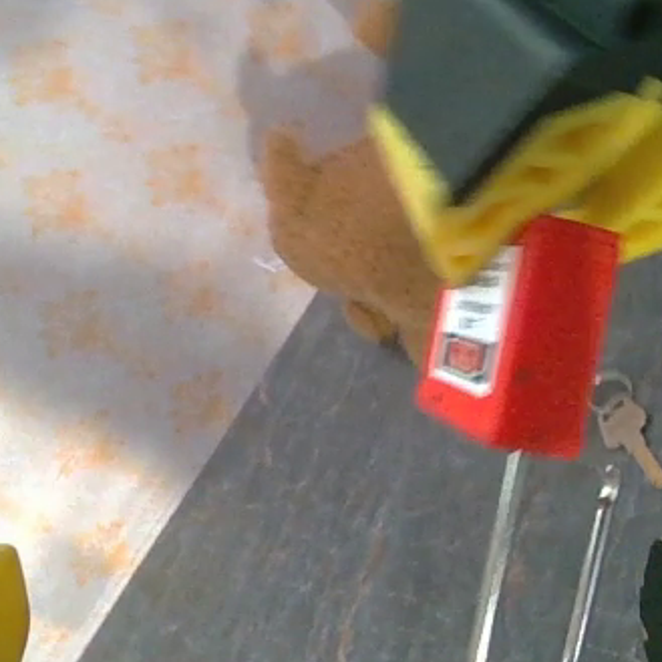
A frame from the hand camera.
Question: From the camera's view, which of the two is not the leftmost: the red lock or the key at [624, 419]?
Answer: The key

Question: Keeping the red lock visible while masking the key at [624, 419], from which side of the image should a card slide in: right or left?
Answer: Right

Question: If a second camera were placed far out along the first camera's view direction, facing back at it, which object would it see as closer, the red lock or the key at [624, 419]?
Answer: The key

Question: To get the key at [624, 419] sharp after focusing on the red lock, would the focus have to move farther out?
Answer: Yes

